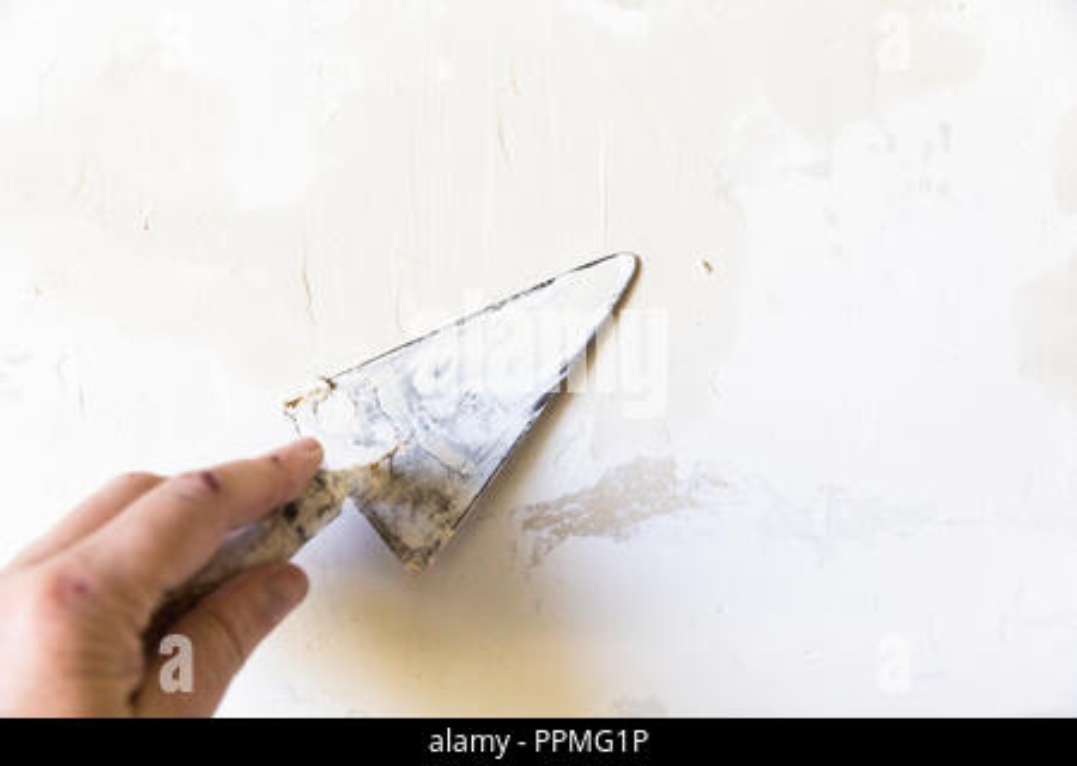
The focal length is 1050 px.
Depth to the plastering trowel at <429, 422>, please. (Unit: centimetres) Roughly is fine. Somewhere near 46 centimetres.
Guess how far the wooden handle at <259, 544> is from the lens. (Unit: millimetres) I'd estimate 405 millimetres.
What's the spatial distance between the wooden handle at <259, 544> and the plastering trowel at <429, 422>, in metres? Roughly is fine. ~0.09 metres
